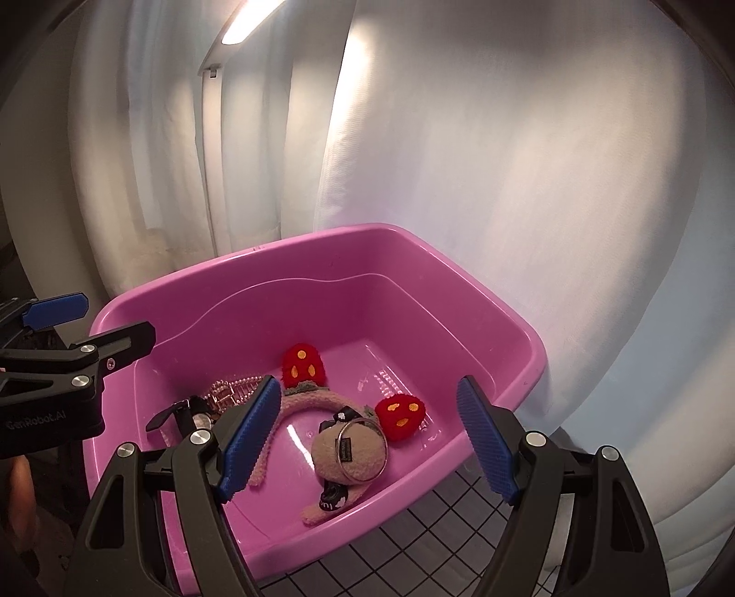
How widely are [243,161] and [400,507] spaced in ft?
1.638

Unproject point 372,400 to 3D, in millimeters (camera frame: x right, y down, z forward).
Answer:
(3, 116, 363)

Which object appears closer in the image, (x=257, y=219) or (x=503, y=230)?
(x=503, y=230)

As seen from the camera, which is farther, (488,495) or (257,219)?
(257,219)

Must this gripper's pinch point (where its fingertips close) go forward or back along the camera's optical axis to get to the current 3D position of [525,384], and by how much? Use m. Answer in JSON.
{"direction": "forward", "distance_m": 0.051}

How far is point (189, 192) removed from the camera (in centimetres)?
36.3

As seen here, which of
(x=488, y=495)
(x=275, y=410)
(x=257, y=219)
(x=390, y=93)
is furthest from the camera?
(x=257, y=219)

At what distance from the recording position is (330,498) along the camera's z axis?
232 mm

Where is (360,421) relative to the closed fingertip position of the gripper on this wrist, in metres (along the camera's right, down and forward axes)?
(-0.012, 0.080, 0.159)

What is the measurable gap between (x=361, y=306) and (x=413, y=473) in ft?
0.912

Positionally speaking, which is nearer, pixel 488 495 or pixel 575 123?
pixel 575 123

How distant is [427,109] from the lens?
0.763 ft

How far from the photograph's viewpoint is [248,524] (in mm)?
221

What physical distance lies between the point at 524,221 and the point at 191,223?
499 millimetres

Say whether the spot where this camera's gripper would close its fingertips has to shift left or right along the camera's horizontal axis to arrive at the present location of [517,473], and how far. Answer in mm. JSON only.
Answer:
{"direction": "right", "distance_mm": 40}

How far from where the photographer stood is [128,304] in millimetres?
191

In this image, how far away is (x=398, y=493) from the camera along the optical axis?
0.394 feet

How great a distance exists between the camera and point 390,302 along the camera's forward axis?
0.366 m

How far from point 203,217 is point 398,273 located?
354mm

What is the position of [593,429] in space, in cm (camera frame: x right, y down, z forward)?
(25.4, 13.2, 22.6)

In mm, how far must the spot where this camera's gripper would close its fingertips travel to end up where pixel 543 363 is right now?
155

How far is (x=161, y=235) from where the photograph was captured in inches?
16.77

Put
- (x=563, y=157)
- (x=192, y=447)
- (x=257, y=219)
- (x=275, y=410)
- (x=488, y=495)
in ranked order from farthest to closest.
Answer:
(x=257, y=219) > (x=488, y=495) > (x=563, y=157) > (x=275, y=410) > (x=192, y=447)

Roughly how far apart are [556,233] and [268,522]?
39.1cm

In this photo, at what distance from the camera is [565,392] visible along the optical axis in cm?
18.4

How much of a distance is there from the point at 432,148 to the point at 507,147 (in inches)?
3.25

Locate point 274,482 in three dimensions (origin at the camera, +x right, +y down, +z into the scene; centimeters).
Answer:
(-10.8, 19.0, 26.3)
